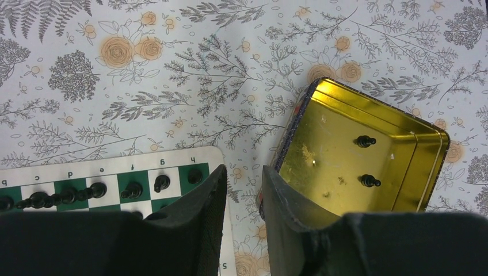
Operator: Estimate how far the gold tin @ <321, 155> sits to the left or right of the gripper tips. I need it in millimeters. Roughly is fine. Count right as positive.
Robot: 97
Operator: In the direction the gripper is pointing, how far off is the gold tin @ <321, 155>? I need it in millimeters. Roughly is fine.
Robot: 108
